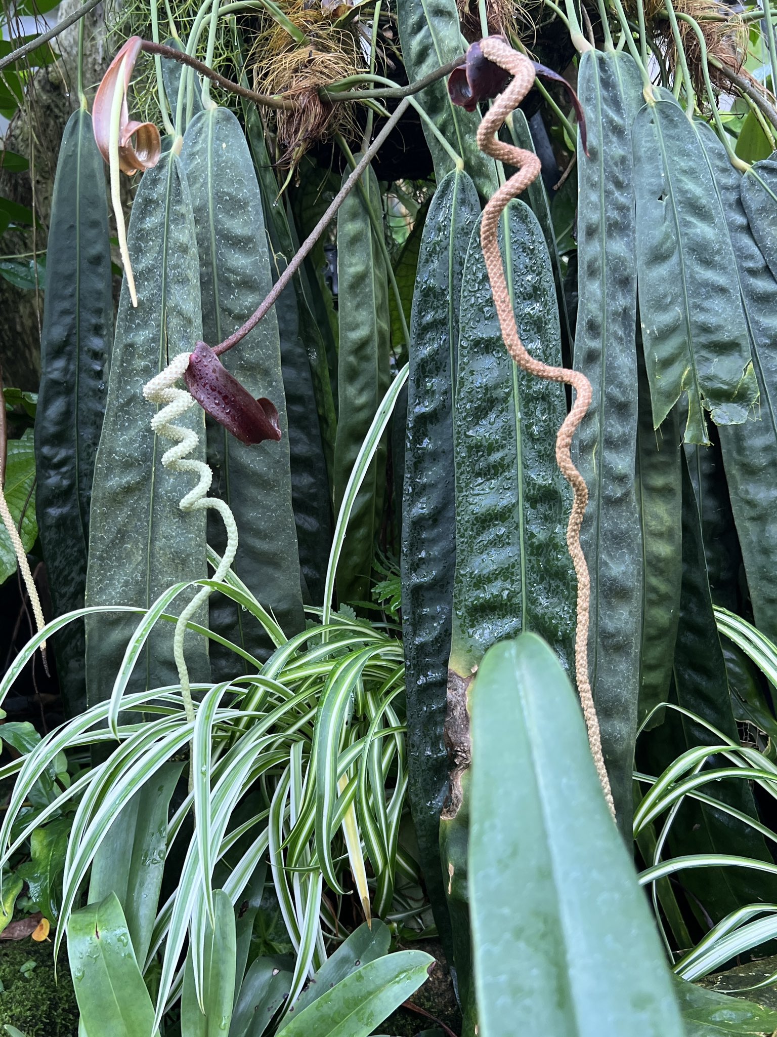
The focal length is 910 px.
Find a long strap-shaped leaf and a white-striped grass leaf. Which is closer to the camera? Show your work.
Long strap-shaped leaf: at (503, 512), depth ~ 58.5 cm
White-striped grass leaf: at (191, 860), depth ~ 64.5 cm
Comparison: 58.5 < 64.5
Closer to the camera: long strap-shaped leaf
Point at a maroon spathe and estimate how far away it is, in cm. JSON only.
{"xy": [495, 82], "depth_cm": 56.4}
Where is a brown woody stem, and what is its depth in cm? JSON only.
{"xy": [315, 232], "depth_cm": 68.0}
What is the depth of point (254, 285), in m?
0.771
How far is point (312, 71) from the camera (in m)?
0.891
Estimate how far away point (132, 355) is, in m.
0.722
